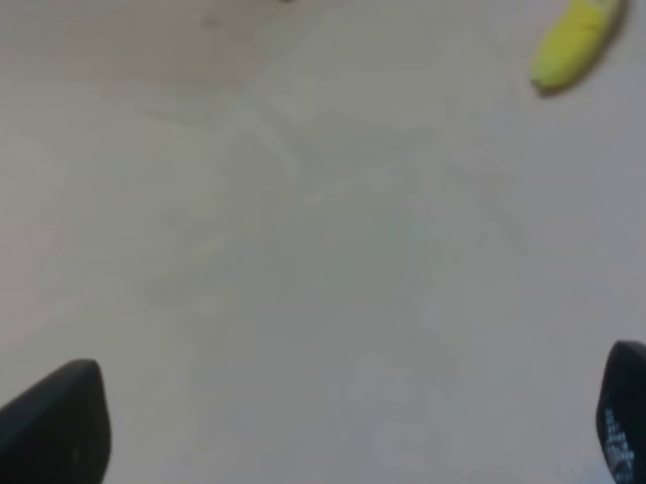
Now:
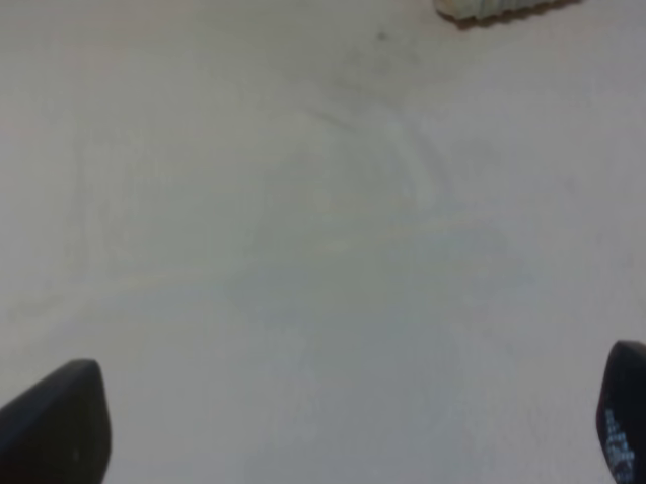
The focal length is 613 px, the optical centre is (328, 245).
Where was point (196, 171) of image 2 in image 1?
[65, 190]
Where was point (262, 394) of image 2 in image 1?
[181, 405]
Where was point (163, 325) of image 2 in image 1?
[62, 359]
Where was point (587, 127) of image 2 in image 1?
[449, 71]
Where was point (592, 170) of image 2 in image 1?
[461, 113]
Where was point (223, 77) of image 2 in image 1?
[75, 85]
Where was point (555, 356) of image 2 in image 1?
[458, 299]
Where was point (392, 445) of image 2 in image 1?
[322, 423]
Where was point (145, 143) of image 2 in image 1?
[3, 171]
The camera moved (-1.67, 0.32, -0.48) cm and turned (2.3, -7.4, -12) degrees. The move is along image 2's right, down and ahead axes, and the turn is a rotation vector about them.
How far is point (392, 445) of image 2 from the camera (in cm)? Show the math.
Same point in image 1: (322, 423)
Lens distortion: small
With the camera's turn undone = (322, 423) rotated by (-2.3, 7.4, 12) degrees = (361, 454)
Shift in x = 361 - 392 = -31 px
Pixels from centre = 361 - 328 = 33 px
Depth = (focal length * move right - pixels from centre * move ahead) / shift = (613 * (-1.67) - 33 * (-0.48)) / (-31) = (-1023.71 - (-15.84)) / (-31) = -1007.87 / (-31) = 32.5 cm
